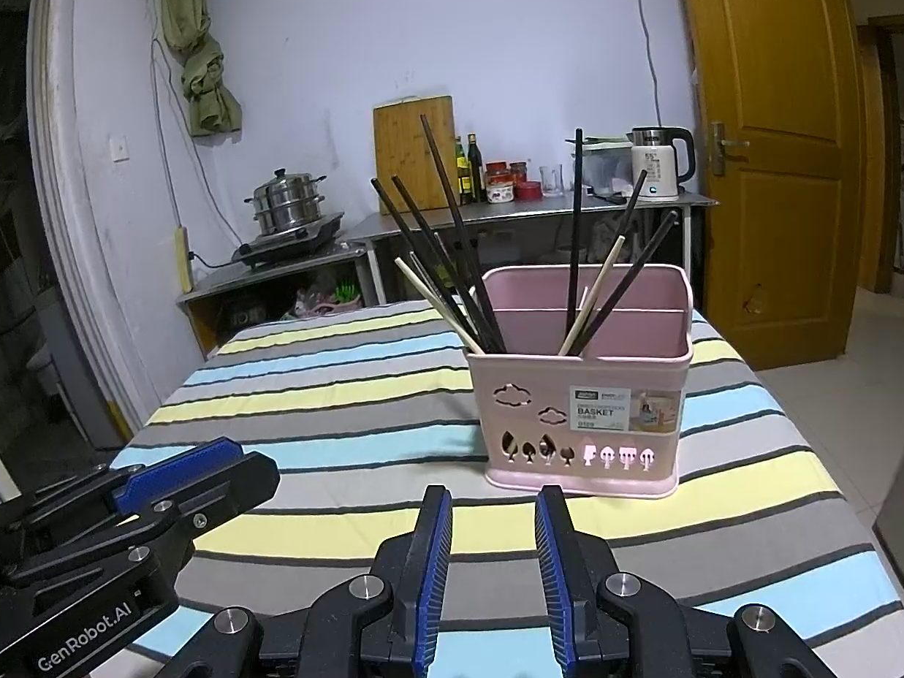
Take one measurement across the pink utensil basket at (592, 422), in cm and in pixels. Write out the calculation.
Real size ≈ 13.7 cm
Opposite edges: (472, 378), (686, 381)
Size in the image = √((686 − 472)² + (381 − 378)²) = 214 px
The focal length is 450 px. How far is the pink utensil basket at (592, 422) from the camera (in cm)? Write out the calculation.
Depth = focal length × real size / size in the image = 450 × 13.7 / 214 = 28.8 cm
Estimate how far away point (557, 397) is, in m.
0.283
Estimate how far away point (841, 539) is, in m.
0.220
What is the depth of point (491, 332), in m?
0.305
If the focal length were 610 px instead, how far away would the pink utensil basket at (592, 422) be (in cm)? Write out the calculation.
Depth = focal length × real size / size in the image = 610 × 13.7 / 214 = 39.1 cm
